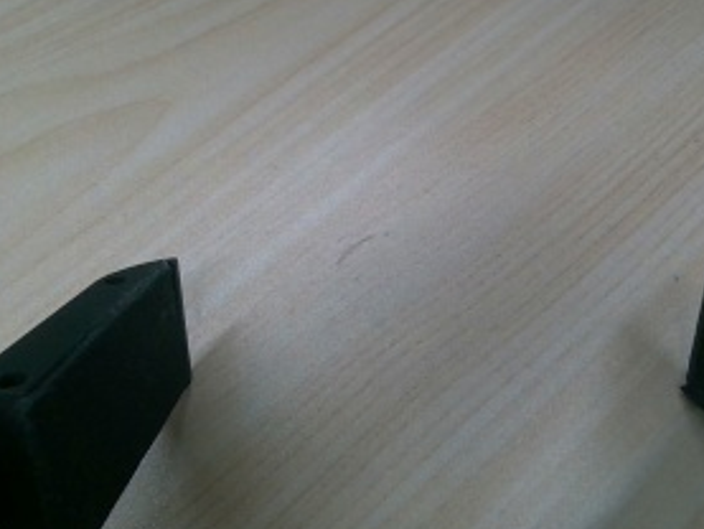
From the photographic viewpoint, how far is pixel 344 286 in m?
0.11

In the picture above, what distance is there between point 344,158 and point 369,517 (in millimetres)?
72

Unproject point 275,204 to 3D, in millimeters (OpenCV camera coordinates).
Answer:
(-16, -13, 118)

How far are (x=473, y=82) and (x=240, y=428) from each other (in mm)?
92

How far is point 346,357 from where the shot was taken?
0.10 metres

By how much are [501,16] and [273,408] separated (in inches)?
4.35

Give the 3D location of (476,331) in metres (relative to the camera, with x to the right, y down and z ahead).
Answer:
(0.024, 0.013, 0.103)

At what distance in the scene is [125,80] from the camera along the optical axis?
13.6 cm

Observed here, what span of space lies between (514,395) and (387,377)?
2.3cm

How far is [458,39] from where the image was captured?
0.443 ft

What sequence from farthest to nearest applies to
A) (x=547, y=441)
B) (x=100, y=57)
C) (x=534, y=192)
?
(x=100, y=57) → (x=534, y=192) → (x=547, y=441)

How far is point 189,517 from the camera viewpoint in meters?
0.09

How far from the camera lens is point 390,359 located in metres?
0.10

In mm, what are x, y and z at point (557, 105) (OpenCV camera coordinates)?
(48, -37, 124)

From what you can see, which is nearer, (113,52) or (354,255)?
(354,255)

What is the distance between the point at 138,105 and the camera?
13.2 cm

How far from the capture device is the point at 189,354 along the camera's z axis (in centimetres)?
10.4

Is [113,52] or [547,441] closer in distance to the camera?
[547,441]

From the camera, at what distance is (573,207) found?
0.11 metres

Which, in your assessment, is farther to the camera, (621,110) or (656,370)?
(621,110)

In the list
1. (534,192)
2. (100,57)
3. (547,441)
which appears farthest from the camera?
(100,57)

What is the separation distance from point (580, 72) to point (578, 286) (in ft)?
0.18

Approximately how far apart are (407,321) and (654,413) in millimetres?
47
